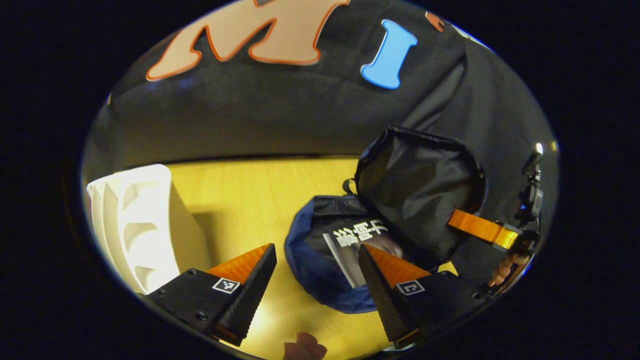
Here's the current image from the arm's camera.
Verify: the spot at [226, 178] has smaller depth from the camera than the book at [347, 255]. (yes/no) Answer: No
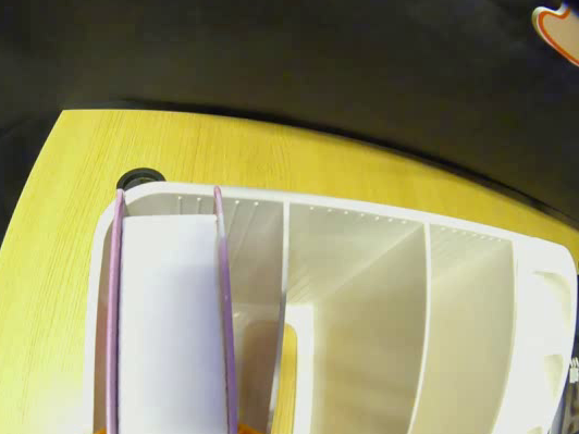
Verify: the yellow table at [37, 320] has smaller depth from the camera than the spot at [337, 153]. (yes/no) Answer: Yes
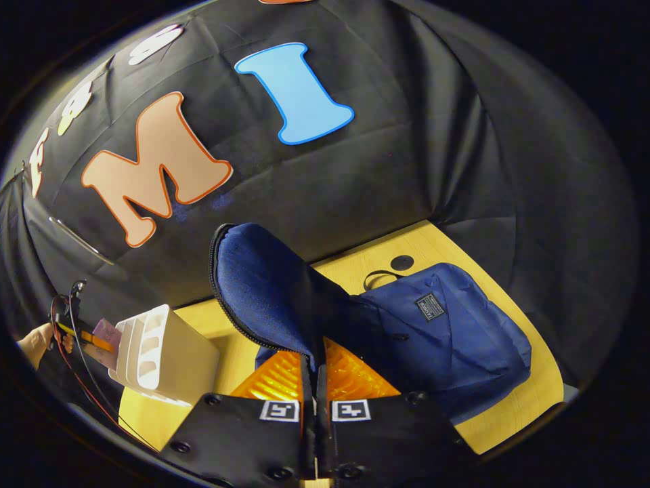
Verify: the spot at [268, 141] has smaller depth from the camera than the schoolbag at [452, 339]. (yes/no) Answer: No
